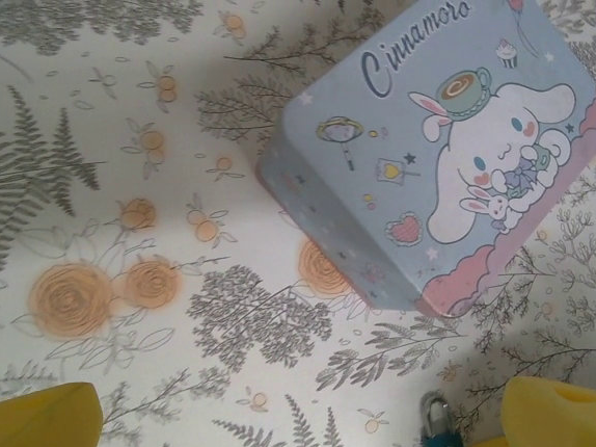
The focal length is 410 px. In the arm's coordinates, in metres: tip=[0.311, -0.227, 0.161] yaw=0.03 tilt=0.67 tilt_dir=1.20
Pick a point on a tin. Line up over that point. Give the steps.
Tin: pixel (435, 156)
Spot straight below the gripper: (225, 349)
Error right in the picture ≈ 0.091 m
Error up in the picture ≈ 0.093 m
Picture right, in the arm's axes = (cos(yaw), sin(yaw)) = (cos(0.03), sin(0.03)) = (1.000, 0.030)
Picture up, in the arm's axes = (-sin(yaw), cos(yaw)) = (-0.030, 1.000)
Move = error right * picture right + error up * picture up = 0.091 * (1.000, 0.030) + 0.093 * (-0.030, 1.000) = (0.088, 0.096) m
New position = tip + move = (0.311, -0.227) + (0.088, 0.096) = (0.399, -0.131) m
Distance to move = sqrt(0.088^2 + 0.096^2) = 0.130 m
Already lined up (within 0.02 m)? 0.130 >= 0.02, so no
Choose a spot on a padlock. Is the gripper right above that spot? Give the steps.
Padlock: pixel (441, 445)
Spot straight below the gripper: (225, 349)
Error right in the picture ≈ 0.133 m
Error up in the picture ≈ -0.063 m
Picture right, in the arm's axes = (cos(yaw), sin(yaw)) = (cos(0.03), sin(0.03)) = (1.000, 0.030)
Picture up, in the arm's axes = (-sin(yaw), cos(yaw)) = (-0.030, 1.000)
Move = error right * picture right + error up * picture up = 0.133 * (1.000, 0.030) + (-0.063) * (-0.030, 1.000) = (0.135, -0.059) m
New position = tip + move = (0.311, -0.227) + (0.135, -0.059) = (0.446, -0.286) m
Distance to move = sqrt(0.135^2 + (-0.059)^2) = 0.147 m
Lined up (within 0.02 m)? 0.147 >= 0.02, so no
